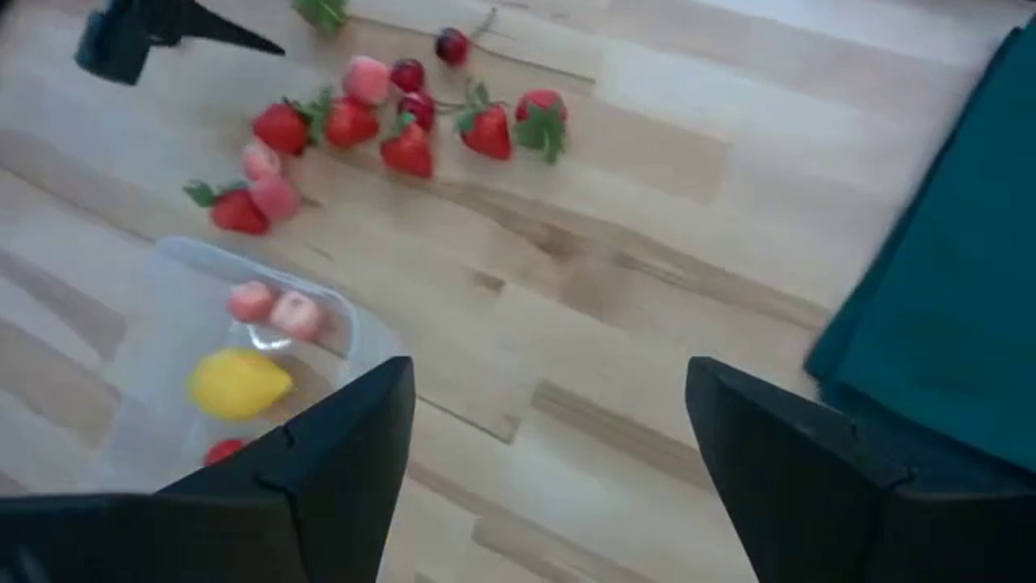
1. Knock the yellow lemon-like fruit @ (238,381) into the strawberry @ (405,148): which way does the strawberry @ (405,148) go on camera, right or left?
Right.
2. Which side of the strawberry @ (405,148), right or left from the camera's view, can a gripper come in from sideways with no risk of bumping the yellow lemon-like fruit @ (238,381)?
Right.
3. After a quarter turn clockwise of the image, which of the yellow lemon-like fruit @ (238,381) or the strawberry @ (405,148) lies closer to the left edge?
The yellow lemon-like fruit.
